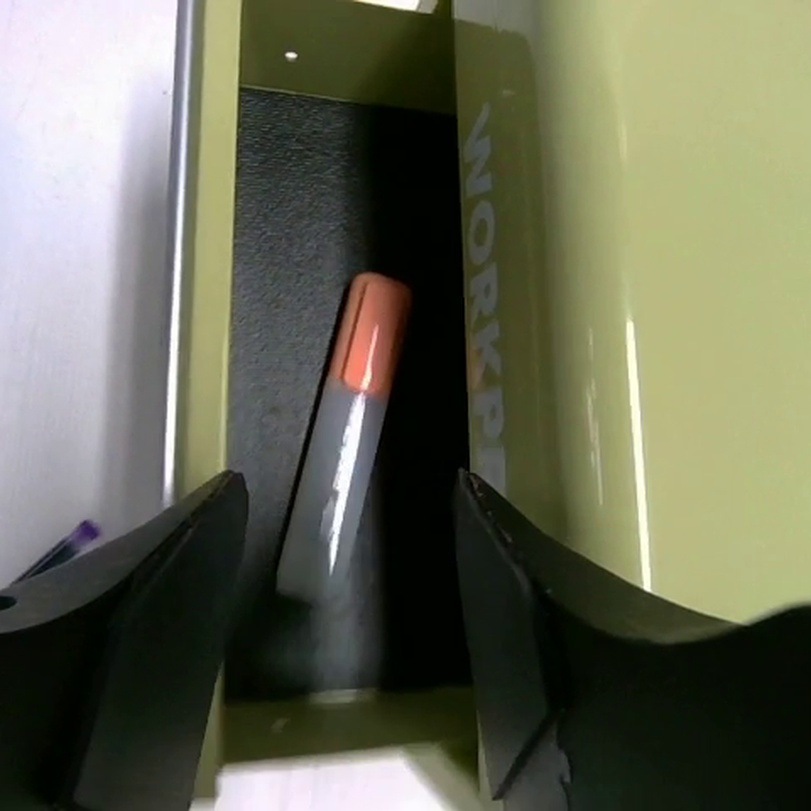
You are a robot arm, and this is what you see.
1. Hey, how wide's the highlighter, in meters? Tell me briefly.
Close to 0.024m.
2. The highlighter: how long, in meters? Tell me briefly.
Roughly 0.119m at its longest.
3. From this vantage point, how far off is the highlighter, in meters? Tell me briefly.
Its depth is about 0.236m.
